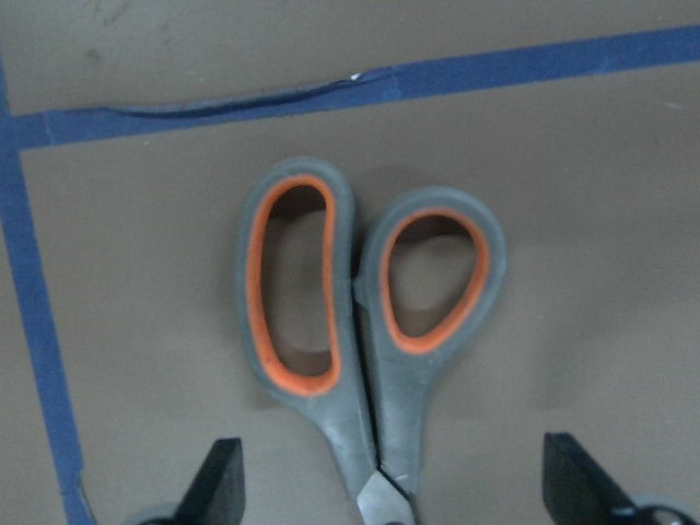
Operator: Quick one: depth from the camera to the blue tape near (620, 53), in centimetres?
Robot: 14.5
